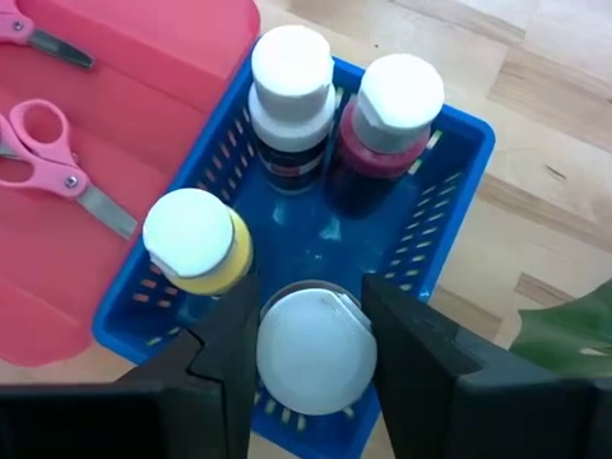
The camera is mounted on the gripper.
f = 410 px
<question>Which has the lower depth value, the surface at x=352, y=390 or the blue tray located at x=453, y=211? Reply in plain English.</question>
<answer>Between the surface at x=352, y=390 and the blue tray located at x=453, y=211, the one that comes first in depth is the surface at x=352, y=390.</answer>
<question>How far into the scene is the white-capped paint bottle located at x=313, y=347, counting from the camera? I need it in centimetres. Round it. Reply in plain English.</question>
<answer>The estimated depth of the white-capped paint bottle located at x=313, y=347 from the camera is 9 cm.</answer>
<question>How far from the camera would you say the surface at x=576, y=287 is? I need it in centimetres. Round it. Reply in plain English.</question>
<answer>Looking through the camera, the surface at x=576, y=287 is about 23 cm away.</answer>
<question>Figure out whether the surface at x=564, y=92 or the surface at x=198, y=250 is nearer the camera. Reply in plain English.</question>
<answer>Measured from the camera, the closer of the surface at x=198, y=250 and the surface at x=564, y=92 is the surface at x=198, y=250.</answer>
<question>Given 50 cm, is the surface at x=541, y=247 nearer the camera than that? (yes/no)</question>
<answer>Yes.</answer>
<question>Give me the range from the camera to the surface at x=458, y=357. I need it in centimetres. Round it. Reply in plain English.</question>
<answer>The image puts the surface at x=458, y=357 at a depth of 7 cm.</answer>
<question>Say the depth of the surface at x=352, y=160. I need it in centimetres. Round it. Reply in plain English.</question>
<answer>The z-distance from the camera to the surface at x=352, y=160 is 16 cm.</answer>
